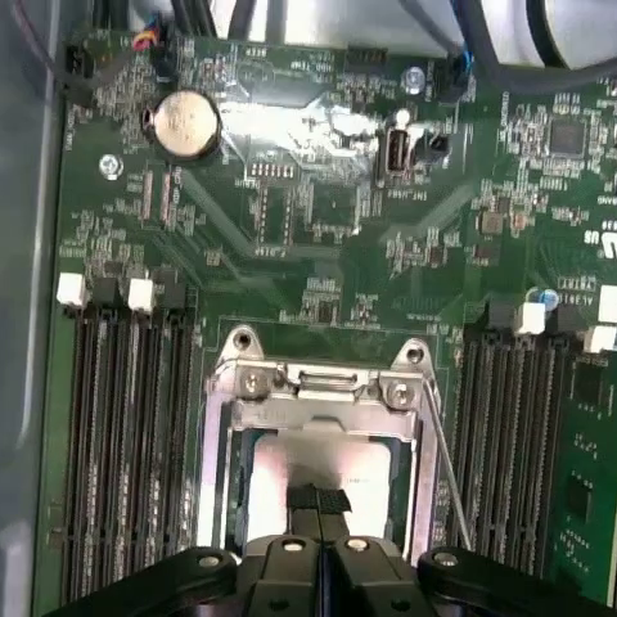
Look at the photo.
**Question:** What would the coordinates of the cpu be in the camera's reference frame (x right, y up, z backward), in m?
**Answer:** 0.024, -0.048, -0.161

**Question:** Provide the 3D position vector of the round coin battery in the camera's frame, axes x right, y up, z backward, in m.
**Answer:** -0.033, 0.060, -0.159

